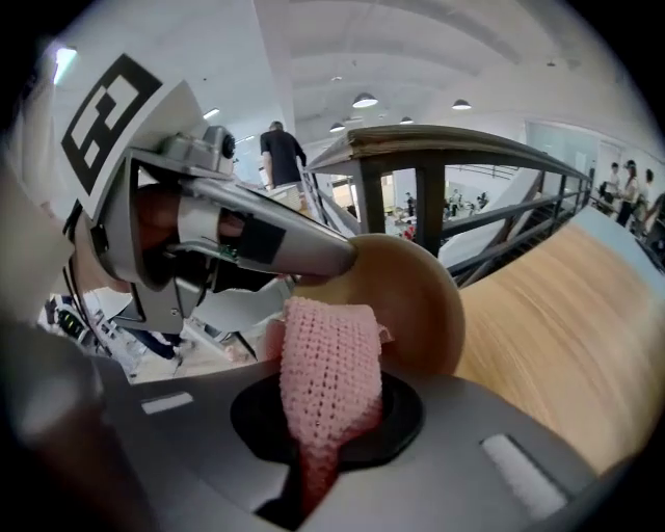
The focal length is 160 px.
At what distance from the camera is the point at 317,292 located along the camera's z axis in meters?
0.110

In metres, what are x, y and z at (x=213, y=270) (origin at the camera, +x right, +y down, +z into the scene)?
(-0.074, 0.001, 0.083)

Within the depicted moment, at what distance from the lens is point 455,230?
1.141 ft

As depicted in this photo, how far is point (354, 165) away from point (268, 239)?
254 millimetres

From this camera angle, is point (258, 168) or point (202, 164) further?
point (258, 168)

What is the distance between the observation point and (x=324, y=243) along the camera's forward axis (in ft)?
0.292

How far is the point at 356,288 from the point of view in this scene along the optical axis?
11.6 centimetres

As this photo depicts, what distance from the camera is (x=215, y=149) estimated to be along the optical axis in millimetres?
68

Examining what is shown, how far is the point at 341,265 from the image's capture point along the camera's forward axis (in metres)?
0.105

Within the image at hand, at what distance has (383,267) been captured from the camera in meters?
0.110

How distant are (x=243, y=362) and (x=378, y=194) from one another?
1417mm

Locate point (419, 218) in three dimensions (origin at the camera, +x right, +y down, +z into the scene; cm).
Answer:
(20.3, -12.0, 33.2)

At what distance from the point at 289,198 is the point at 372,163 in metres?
0.733

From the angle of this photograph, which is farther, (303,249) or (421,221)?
(421,221)

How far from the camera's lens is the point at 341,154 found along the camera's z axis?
259mm

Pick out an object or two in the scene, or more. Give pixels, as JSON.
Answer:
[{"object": "cloth", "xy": [330, 358]}, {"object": "bowl", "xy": [421, 296]}]

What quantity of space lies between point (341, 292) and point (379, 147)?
0.809 ft

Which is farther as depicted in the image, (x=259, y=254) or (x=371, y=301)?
(x=371, y=301)
